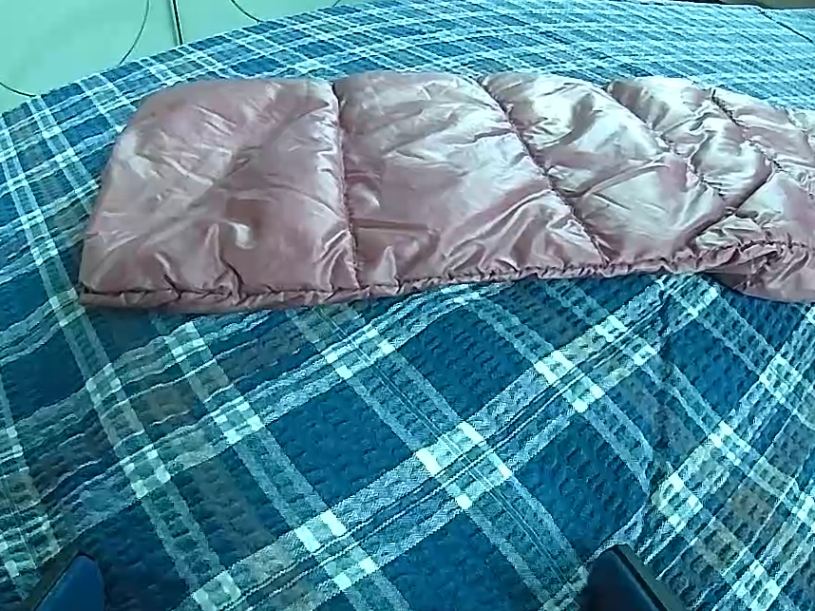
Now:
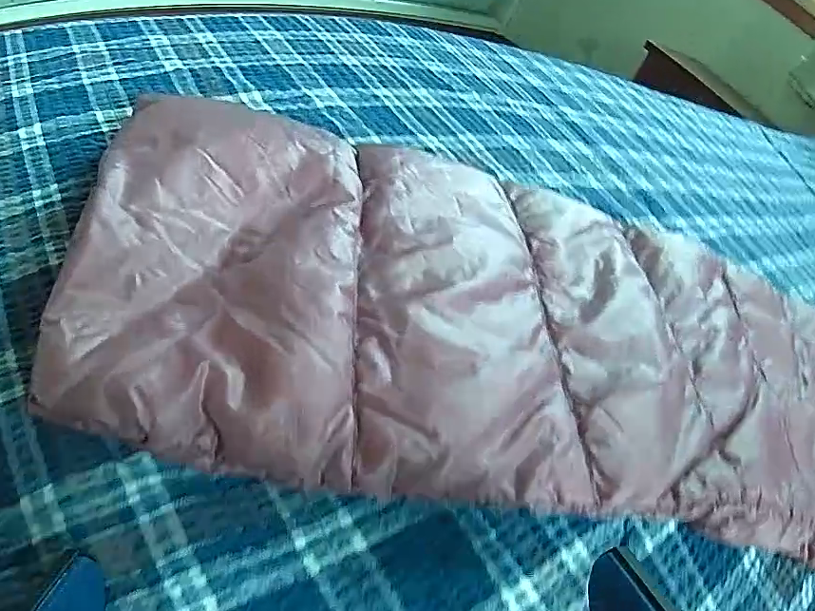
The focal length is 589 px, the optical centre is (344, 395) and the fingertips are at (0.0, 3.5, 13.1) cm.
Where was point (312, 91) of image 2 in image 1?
[295, 65]
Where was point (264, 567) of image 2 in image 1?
[300, 383]
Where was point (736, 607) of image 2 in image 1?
[813, 362]
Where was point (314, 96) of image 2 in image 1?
[298, 67]
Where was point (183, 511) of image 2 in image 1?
[224, 360]
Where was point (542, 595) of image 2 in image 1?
[579, 363]
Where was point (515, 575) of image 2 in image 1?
[545, 349]
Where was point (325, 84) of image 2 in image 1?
[306, 57]
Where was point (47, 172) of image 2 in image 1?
[84, 175]
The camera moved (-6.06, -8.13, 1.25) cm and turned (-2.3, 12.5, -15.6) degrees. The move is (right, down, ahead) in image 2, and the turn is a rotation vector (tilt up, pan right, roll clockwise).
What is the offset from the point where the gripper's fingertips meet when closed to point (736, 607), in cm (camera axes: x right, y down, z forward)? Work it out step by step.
Match in image 1: (813, 362)
Lens distortion: too large to triangulate
Depth ≈ 17.8 cm
Right of the camera ≈ 15.0 cm
Down from the camera ≈ 8.1 cm
Offset = (right, down, depth) - fingertips = (15.0, 8.1, 17.8) - (0.0, 3.5, 13.1) = (15.0, 4.6, 4.7) cm
Is that point where the fingertips would close? no
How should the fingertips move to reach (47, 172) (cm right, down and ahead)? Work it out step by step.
Match in image 1: (84, 175)
Lens distortion: too large to triangulate
Depth ≈ 21.8 cm
Right of the camera ≈ -12.9 cm
Down from the camera ≈ -9.7 cm
Offset = (right, down, depth) - fingertips = (-12.9, -9.7, 21.8) - (0.0, 3.5, 13.1) = (-12.9, -13.2, 8.7) cm
Is that point where the fingertips would close? no
